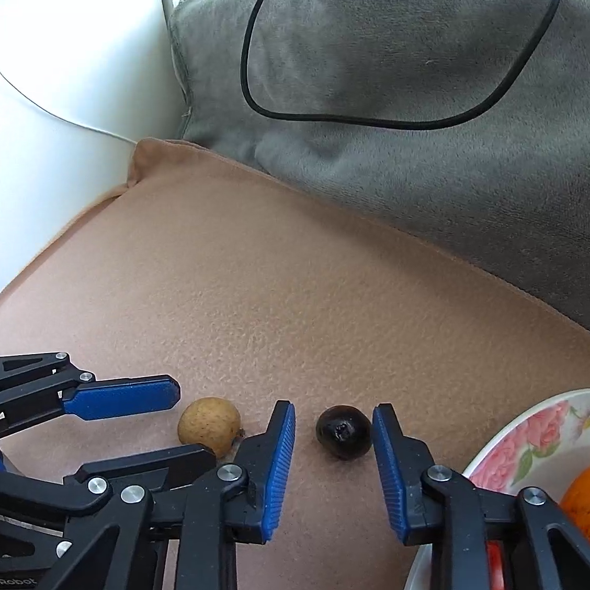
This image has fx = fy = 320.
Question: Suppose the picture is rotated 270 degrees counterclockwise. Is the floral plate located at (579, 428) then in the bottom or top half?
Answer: bottom

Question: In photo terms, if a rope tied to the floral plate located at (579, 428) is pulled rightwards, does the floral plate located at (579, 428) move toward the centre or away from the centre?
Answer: away from the centre

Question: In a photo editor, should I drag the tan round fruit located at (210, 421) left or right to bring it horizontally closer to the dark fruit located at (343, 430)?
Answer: right

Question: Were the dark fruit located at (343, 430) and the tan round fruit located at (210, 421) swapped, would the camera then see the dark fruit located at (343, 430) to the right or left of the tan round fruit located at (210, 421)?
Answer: left

